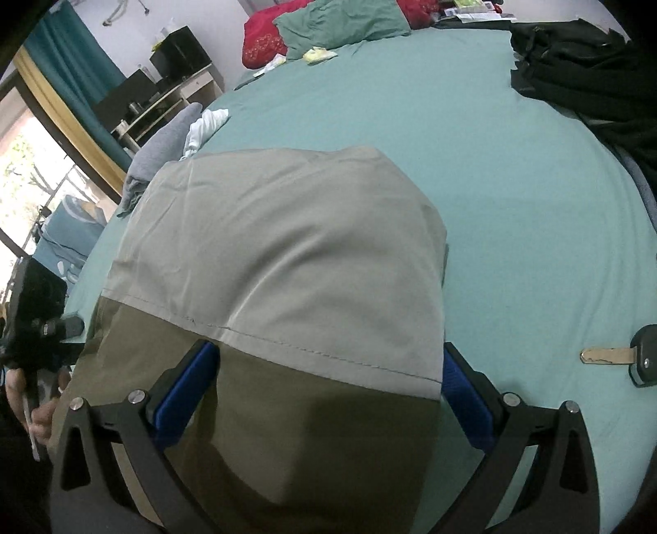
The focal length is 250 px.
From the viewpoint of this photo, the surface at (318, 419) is 3.1 inches away.
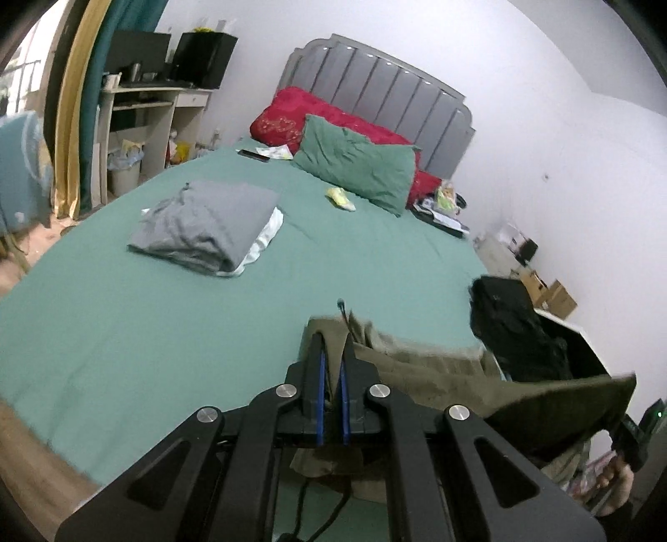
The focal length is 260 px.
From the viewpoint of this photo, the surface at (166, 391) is 10.6 inches away.
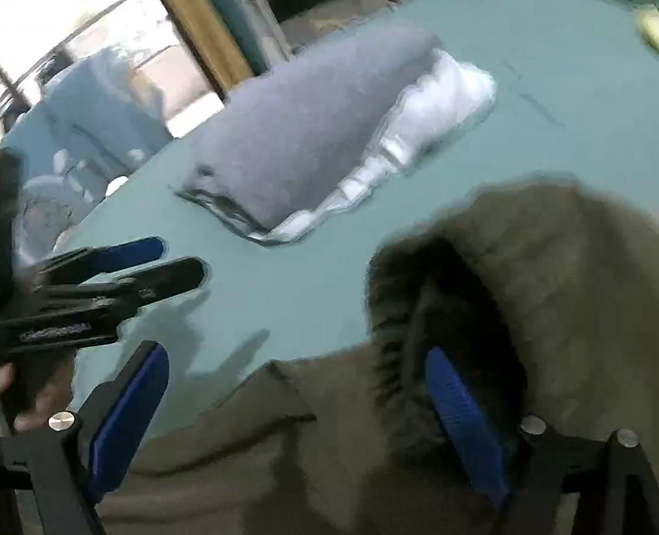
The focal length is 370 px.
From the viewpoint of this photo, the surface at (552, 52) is 15.0 inches away.
